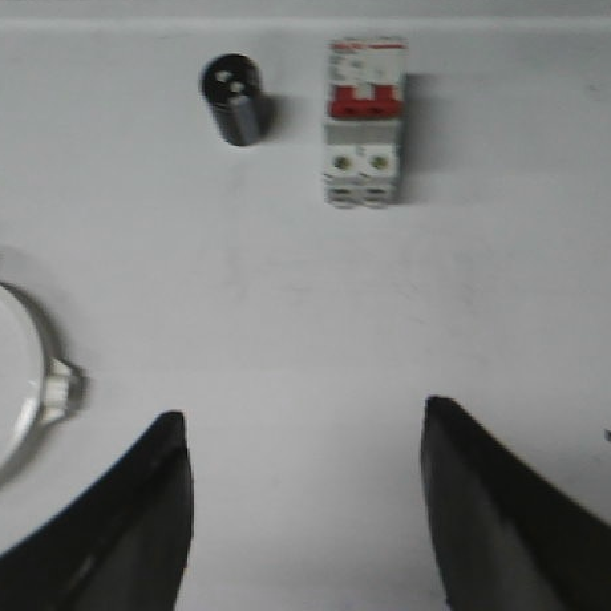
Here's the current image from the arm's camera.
<question>I'm trying to figure out which is smaller in real life, the black cylinder seen at [239, 106] or the breaker seen at [363, 120]. Which is it?</question>
<answer>The black cylinder.</answer>
<question>Where the black cylinder seen at [239, 106] currently is, that's where the breaker seen at [363, 120] should go; what's the move in the camera's left/right, up/down and forward/back directions?</question>
<answer>58 mm left, 14 mm up, 32 mm forward.</answer>
